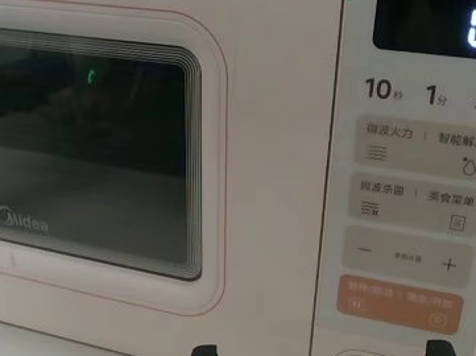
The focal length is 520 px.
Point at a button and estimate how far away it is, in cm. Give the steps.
Pixel: (384, 252)
Opposite edges: (344, 246), (470, 268)
Size in the image = √((470 - 344)² + (268 - 246)²) = 128 px
Real size ≈ 5.8 cm
Depth = focal length × real size / size in the image = 520 × 5.8 / 128 = 23.6 cm
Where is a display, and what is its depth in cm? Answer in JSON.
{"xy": [419, 21], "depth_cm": 20.4}
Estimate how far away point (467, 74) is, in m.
0.207
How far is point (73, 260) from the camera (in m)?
0.303
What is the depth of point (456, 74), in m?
0.208
